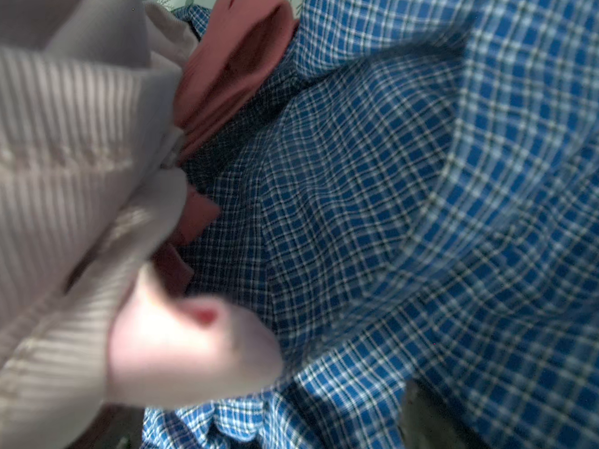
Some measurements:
Quick one: depth of the spot at (516, 63)? I need it in inches.
~3.3 inches.
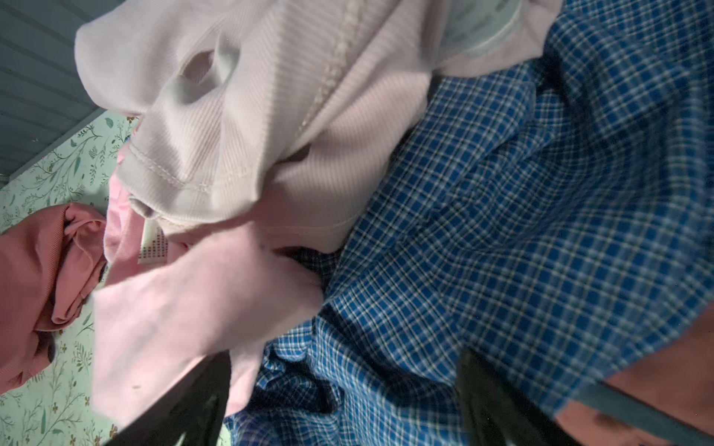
Quick one: depth of the spot at (158, 206)? I need it in inches.
~4.5 inches.
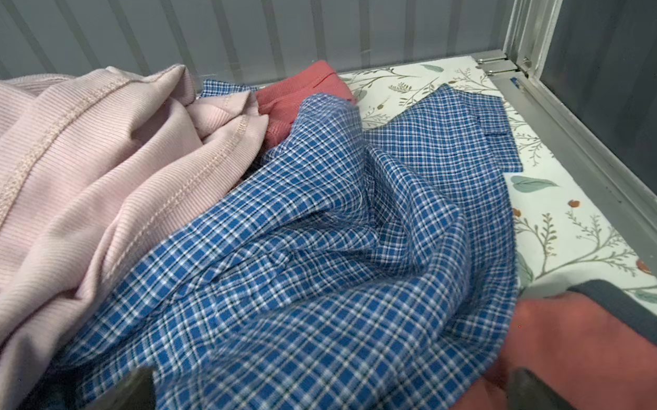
Quick one: depth of the spot at (558, 398)? I need it in inches.
~3.2 inches.
